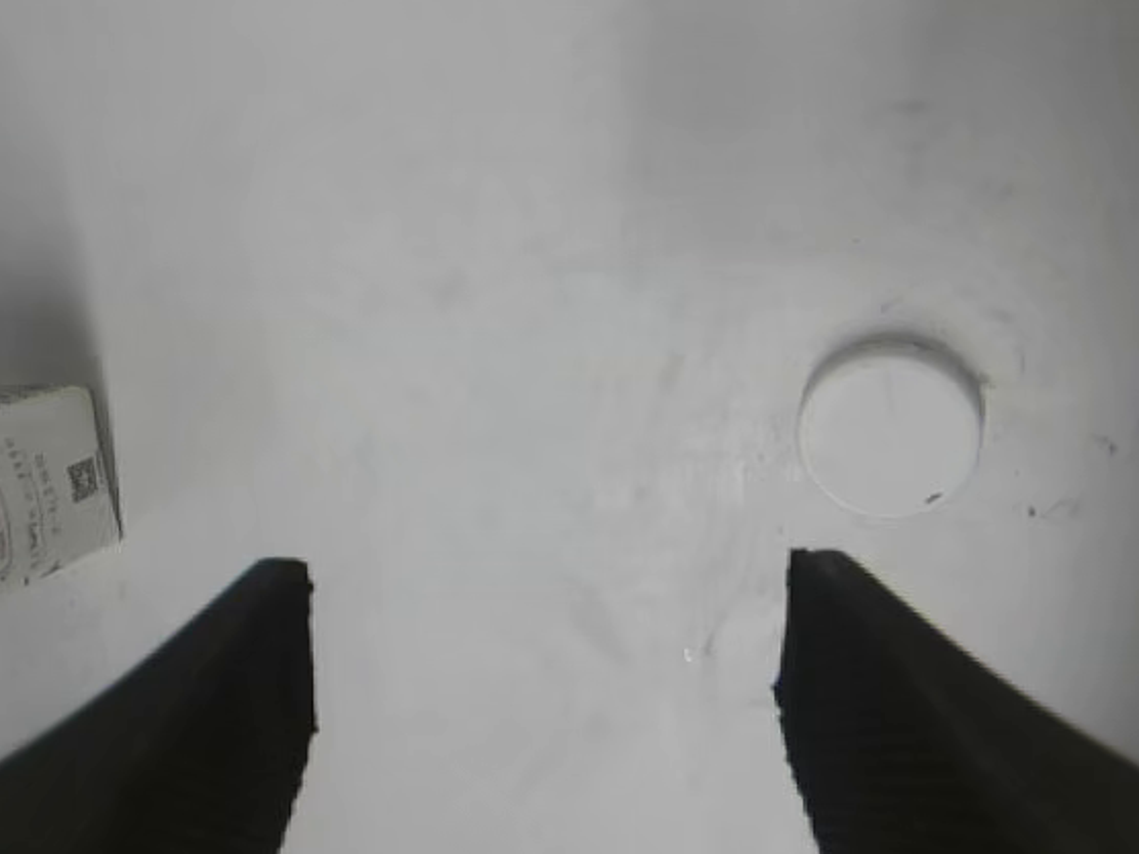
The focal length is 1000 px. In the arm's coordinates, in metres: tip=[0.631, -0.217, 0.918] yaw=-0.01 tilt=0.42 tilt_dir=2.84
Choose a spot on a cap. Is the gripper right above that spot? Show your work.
Cap: at (892, 435)
Spot straight below the gripper: (763, 360)
Error right in the image ≈ 0.031 m
Error up in the image ≈ -0.015 m
Image right, in the arm's axes = (cos(yaw), sin(yaw)) = (cos(-0.01), sin(-0.01)) = (1.000, -0.010)
Image up, in the arm's axes = (-sin(yaw), cos(yaw)) = (0.010, 1.000)
Move = error right * image right + error up * image up = 0.031 * (1.000, -0.010) + (-0.015) * (0.010, 1.000) = (0.031, -0.015) m
New position = tip + move = (0.631, -0.217) + (0.031, -0.015) = (0.662, -0.232) m
Length of the move = sqrt(0.031^2 + (-0.015)^2) = 0.034 m
Lined up (within 0.02 m)? 0.034 >= 0.02, so no
